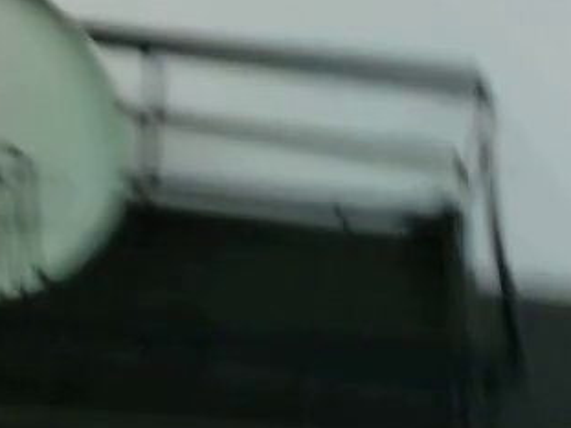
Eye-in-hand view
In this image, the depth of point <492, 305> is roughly 644 mm.
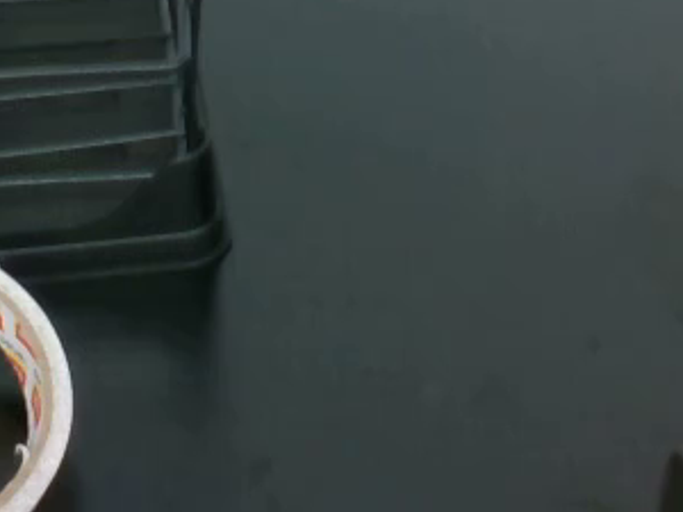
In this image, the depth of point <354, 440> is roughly 411 mm.
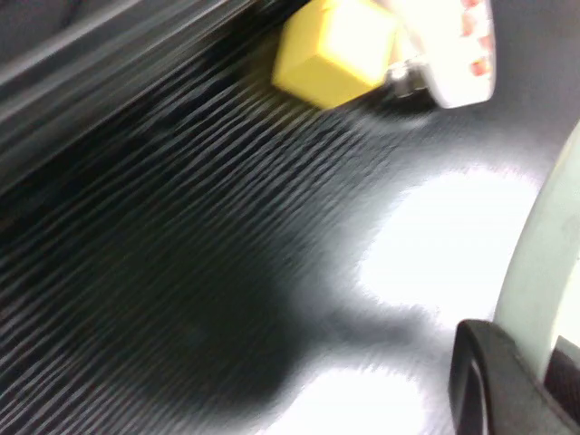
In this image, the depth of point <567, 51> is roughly 464 mm.
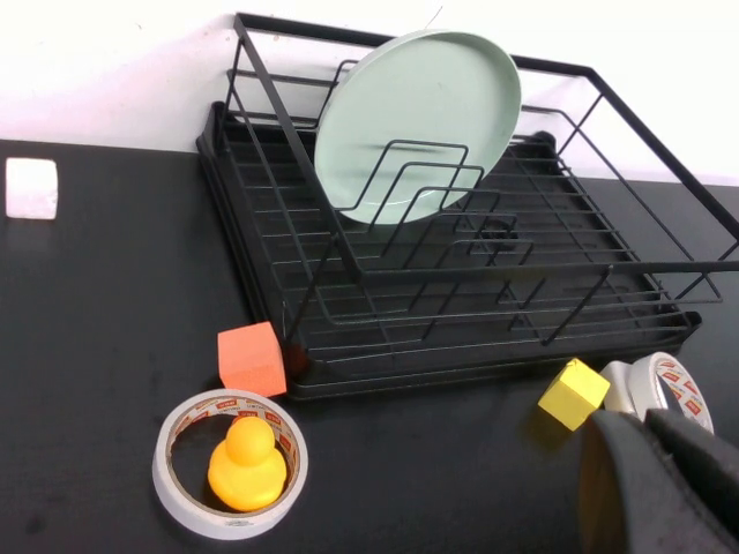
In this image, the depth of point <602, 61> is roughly 815 mm.
